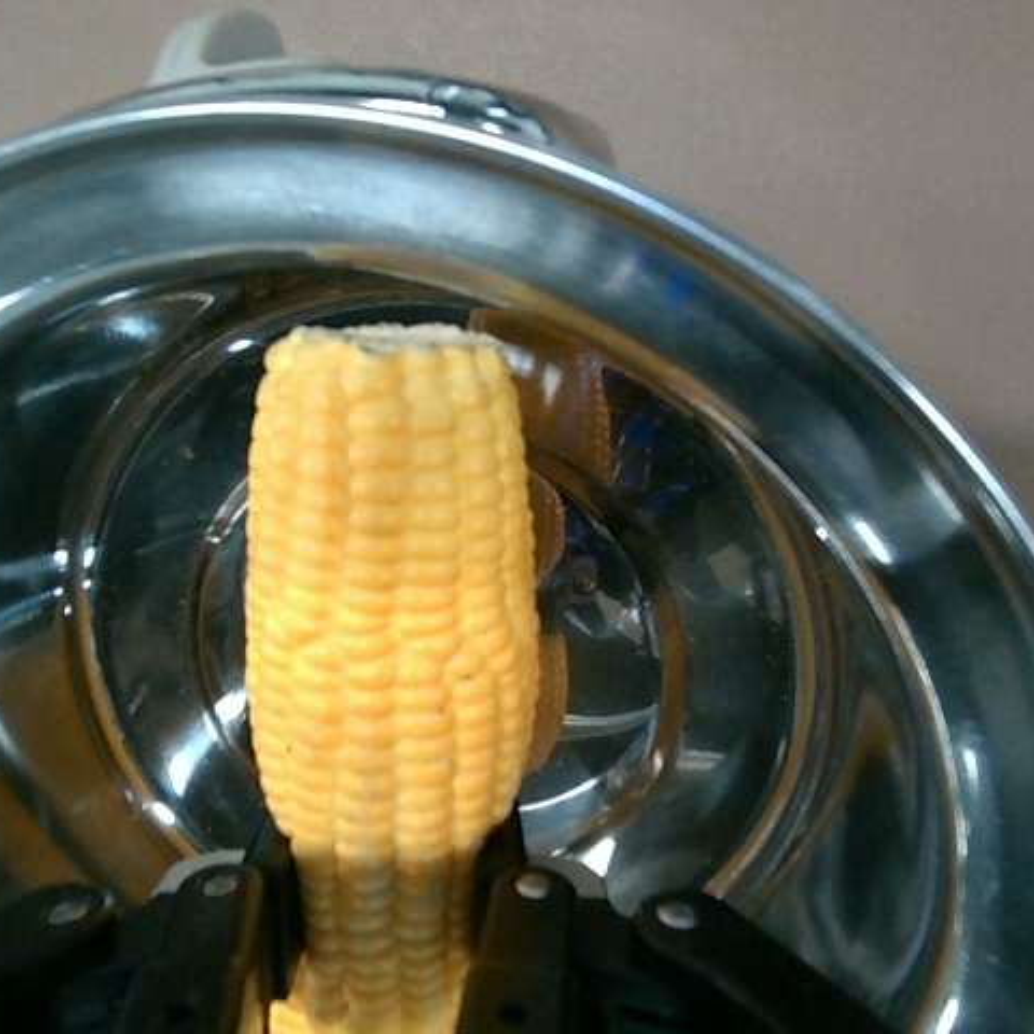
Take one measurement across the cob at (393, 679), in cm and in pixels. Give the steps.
Real span ≈ 4.2 cm
Edge pixels: (248, 679), (537, 679)
Span in the image = 537 − 248 = 289 px
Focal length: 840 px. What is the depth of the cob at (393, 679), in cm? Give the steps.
Distance = focal length × real span ÷ span in the image = 840 × 4.2 ÷ 289 = 12.2 cm
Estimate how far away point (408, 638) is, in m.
0.12
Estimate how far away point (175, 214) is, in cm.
11.9
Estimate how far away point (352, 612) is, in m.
0.11
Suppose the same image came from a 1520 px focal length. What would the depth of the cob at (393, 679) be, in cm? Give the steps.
Distance = focal length × real span ÷ span in the image = 1520 × 4.2 ÷ 289 = 22.1 cm
